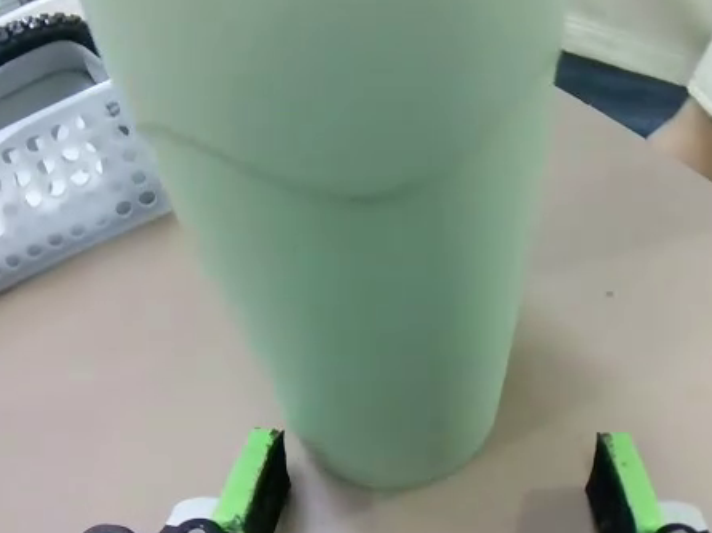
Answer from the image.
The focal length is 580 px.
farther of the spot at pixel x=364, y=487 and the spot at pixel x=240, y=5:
the spot at pixel x=364, y=487
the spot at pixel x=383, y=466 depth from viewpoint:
12.6 cm
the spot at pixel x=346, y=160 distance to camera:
7.6 cm
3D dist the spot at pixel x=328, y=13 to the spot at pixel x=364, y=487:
11.1 cm
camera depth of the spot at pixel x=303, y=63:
6.6 cm
